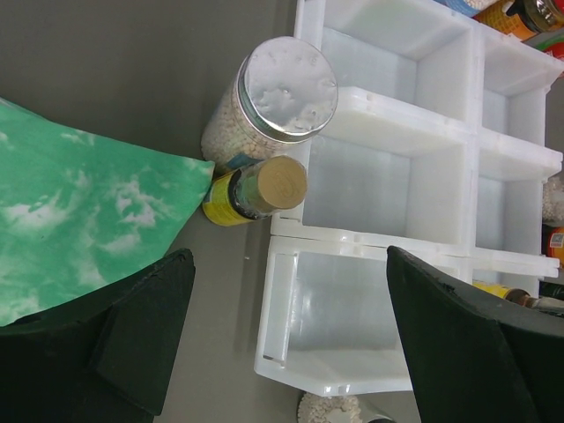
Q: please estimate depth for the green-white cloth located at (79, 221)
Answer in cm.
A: 24.7 centimeters.
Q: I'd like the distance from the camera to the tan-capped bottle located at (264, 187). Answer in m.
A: 0.177 meters.
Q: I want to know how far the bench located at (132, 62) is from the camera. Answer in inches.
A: 11.6 inches.
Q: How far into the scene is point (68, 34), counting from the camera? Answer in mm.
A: 278 millimeters.
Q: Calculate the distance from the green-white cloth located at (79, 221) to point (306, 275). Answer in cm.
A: 20.5 centimeters.
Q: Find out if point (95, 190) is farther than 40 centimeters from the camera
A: Nope.
